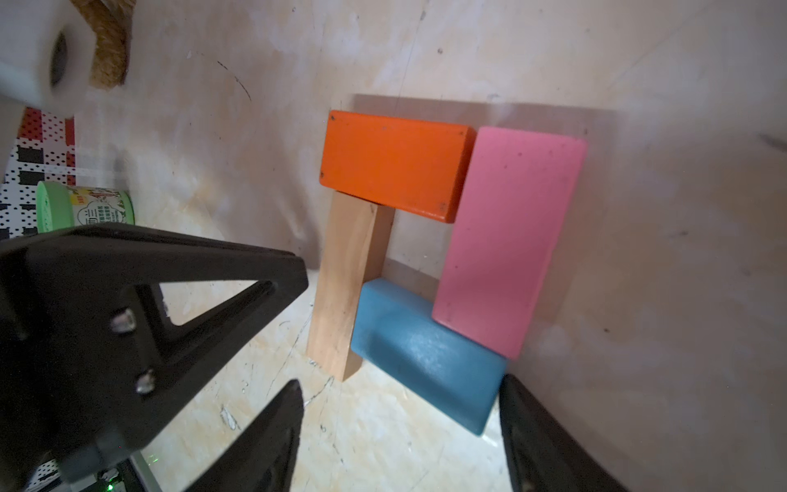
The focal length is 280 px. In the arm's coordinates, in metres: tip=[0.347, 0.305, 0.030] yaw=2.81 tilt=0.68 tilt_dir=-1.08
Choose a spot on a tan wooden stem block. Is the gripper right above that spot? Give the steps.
Tan wooden stem block: pixel (345, 290)
Spot straight below the gripper: (408, 388)
Gap right in the picture ≈ -0.031 m
Gap up in the picture ≈ 0.031 m
Picture right, in the arm's axes = (cos(yaw), sin(yaw)) = (cos(2.81), sin(2.81)) = (-0.946, 0.326)
Picture up, in the arm's axes = (-sin(yaw), cos(yaw)) = (-0.326, -0.946)
Move = gap right * picture right + gap up * picture up = -0.031 * (-0.946, 0.326) + 0.031 * (-0.326, -0.946) = (0.019, -0.039) m
Goal = tip + move = (0.347, 0.305) + (0.019, -0.039) = (0.366, 0.266) m
Length of the move = sqrt(0.019^2 + (-0.039)^2) = 0.043 m
Lined up (within 0.02 m)? 0.043 >= 0.02, so no
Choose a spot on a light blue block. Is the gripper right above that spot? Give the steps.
Light blue block: pixel (421, 362)
Spot straight below the gripper: (408, 388)
Gap right in the picture ≈ 0.006 m
Gap up in the picture ≈ 0.010 m
Picture right, in the arm's axes = (cos(yaw), sin(yaw)) = (cos(2.81), sin(2.81)) = (-0.946, 0.326)
Picture up, in the arm's axes = (-sin(yaw), cos(yaw)) = (-0.326, -0.946)
Move = gap right * picture right + gap up * picture up = 0.006 * (-0.946, 0.326) + 0.010 * (-0.326, -0.946) = (-0.009, -0.008) m
Goal = tip + move = (0.347, 0.305) + (-0.009, -0.008) = (0.338, 0.297) m
Length of the move = sqrt((-0.009)^2 + (-0.008)^2) = 0.012 m
Lined up (within 0.02 m)? 0.012 < 0.02, so yes
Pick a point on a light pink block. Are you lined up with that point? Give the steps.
Light pink block: pixel (510, 239)
Spot straight below the gripper: (408, 388)
Gap right in the picture ≈ 0.035 m
Gap up in the picture ≈ 0.052 m
Picture right, in the arm's axes = (cos(yaw), sin(yaw)) = (cos(2.81), sin(2.81)) = (-0.946, 0.326)
Picture up, in the arm's axes = (-sin(yaw), cos(yaw)) = (-0.326, -0.946)
Move = gap right * picture right + gap up * picture up = 0.035 * (-0.946, 0.326) + 0.052 * (-0.326, -0.946) = (-0.050, -0.038) m
Goal = tip + move = (0.347, 0.305) + (-0.050, -0.038) = (0.297, 0.267) m
Length of the move = sqrt((-0.050)^2 + (-0.038)^2) = 0.063 m
Lined up (within 0.02 m)? 0.063 >= 0.02, so no
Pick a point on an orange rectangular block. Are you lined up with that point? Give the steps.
Orange rectangular block: pixel (393, 164)
Spot straight below the gripper: (408, 388)
Gap right in the picture ≈ -0.004 m
Gap up in the picture ≈ 0.076 m
Picture right, in the arm's axes = (cos(yaw), sin(yaw)) = (cos(2.81), sin(2.81)) = (-0.946, 0.326)
Picture up, in the arm's axes = (-sin(yaw), cos(yaw)) = (-0.326, -0.946)
Move = gap right * picture right + gap up * picture up = -0.004 * (-0.946, 0.326) + 0.076 * (-0.326, -0.946) = (-0.021, -0.073) m
Goal = tip + move = (0.347, 0.305) + (-0.021, -0.073) = (0.326, 0.232) m
Length of the move = sqrt((-0.021)^2 + (-0.073)^2) = 0.076 m
Lined up (within 0.02 m)? 0.076 >= 0.02, so no
